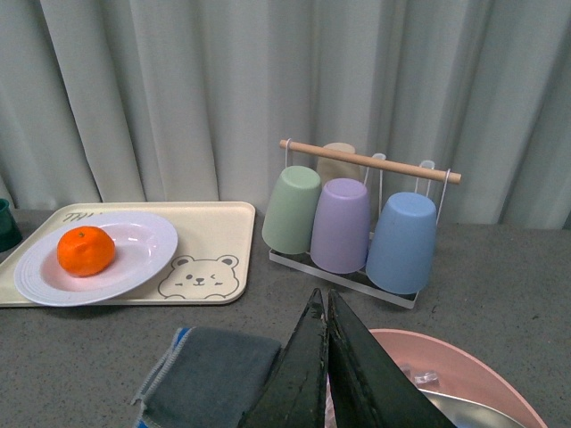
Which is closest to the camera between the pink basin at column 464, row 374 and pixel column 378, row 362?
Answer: Pixel column 378, row 362.
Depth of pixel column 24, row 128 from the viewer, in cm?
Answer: 61 cm.
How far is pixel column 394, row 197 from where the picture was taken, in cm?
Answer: 41 cm.
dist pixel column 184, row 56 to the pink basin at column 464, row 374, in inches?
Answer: 21 in.
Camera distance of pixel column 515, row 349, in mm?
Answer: 422 mm.
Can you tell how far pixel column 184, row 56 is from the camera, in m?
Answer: 0.54 m.
